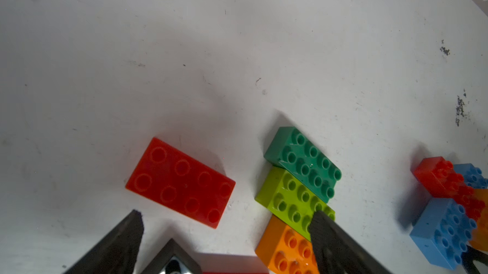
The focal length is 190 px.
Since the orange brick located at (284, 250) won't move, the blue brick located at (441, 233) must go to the left in the image to meet it.
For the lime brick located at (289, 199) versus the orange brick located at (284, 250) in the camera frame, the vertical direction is up.
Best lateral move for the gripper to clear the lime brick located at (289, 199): left.
